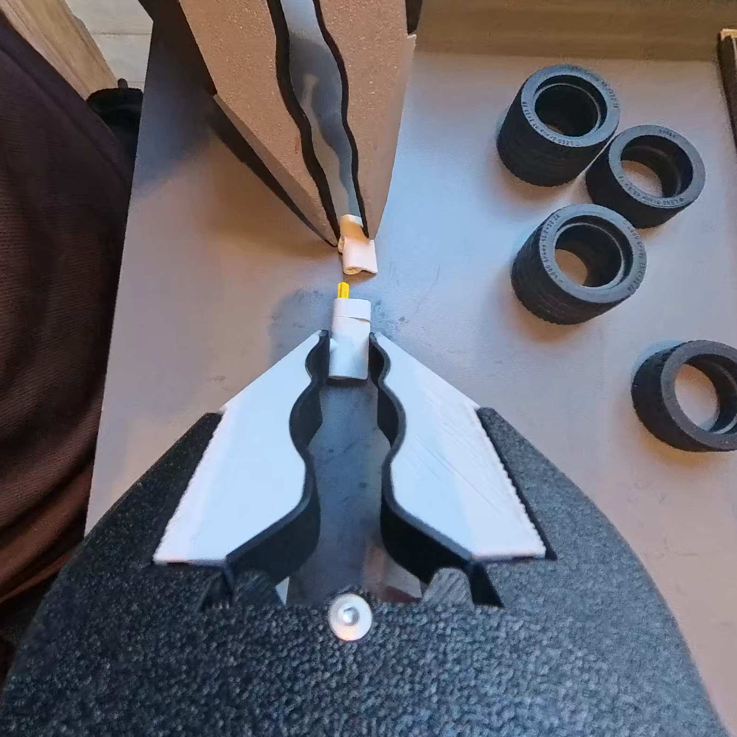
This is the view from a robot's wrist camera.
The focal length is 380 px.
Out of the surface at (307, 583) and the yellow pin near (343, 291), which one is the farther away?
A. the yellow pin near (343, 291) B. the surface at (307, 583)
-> A.
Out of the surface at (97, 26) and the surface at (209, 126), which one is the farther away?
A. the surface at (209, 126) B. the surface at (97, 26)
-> B.
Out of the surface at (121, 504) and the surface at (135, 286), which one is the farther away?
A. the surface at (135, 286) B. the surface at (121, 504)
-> A.
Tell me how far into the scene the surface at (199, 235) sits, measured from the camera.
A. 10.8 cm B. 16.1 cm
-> B.
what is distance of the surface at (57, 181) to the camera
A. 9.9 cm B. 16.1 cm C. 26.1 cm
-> B.
